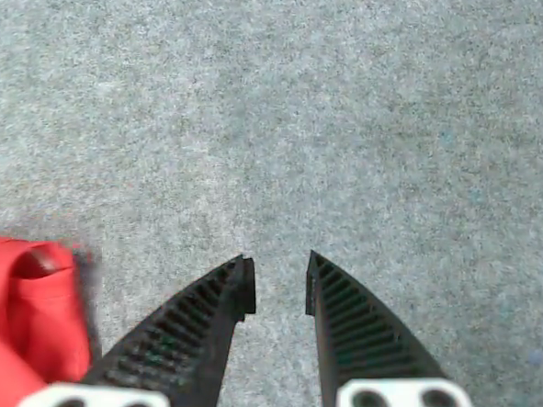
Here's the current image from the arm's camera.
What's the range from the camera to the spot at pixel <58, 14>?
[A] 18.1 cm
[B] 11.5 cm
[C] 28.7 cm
[C]
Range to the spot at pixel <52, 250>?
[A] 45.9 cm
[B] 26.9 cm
[B]
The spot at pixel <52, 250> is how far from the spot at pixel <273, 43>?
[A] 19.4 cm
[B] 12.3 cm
[A]
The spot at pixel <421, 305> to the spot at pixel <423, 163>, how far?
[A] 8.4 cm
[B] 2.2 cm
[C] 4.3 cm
[A]
